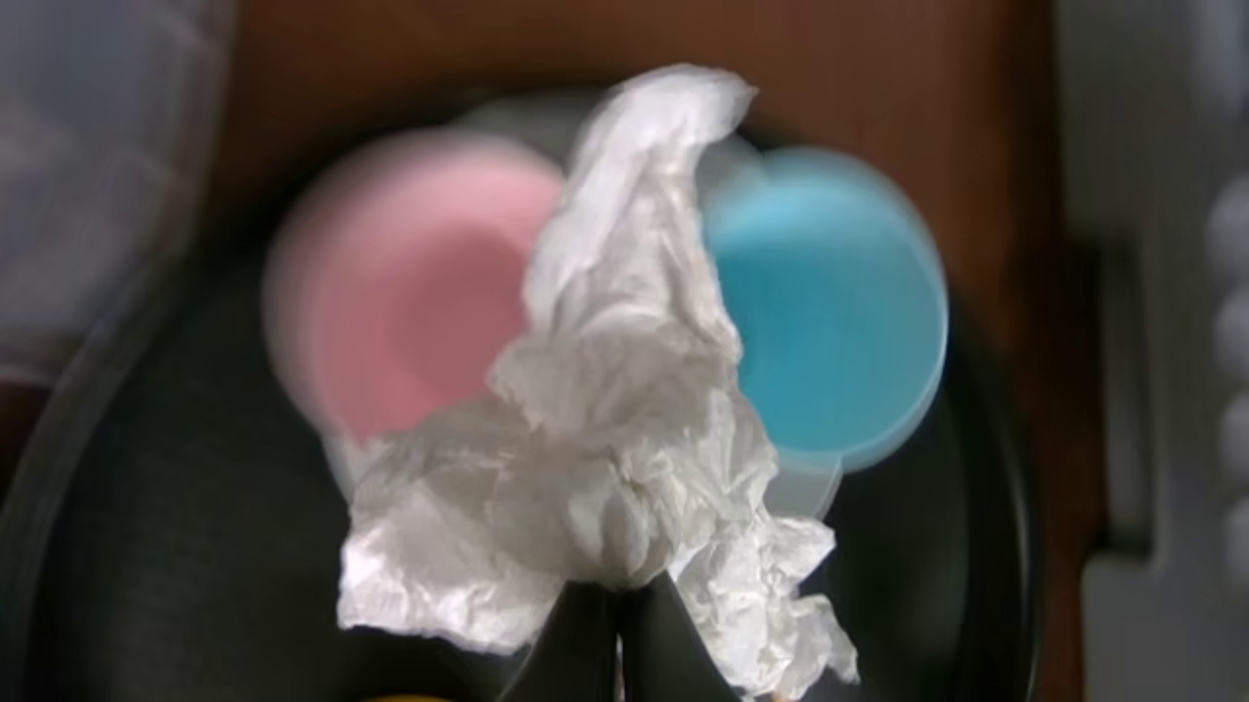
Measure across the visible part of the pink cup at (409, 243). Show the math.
Real span ≈ 11.0 cm
Endpoints: (357, 441), (440, 131)
Span in the image = sqrt((440 - 357)^2 + (441 - 131)^2) = 321 px
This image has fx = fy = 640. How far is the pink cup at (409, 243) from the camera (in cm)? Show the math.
Distance from the camera = focal length * real span / span in the image = 640 * 11.0 / 321 = 21.9 cm
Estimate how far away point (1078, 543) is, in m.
0.30
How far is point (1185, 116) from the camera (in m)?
0.26
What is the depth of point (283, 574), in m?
0.21
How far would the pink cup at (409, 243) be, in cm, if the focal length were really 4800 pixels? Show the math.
Distance from the camera = focal length * real span / span in the image = 4800 * 11.0 / 321 = 164.5 cm
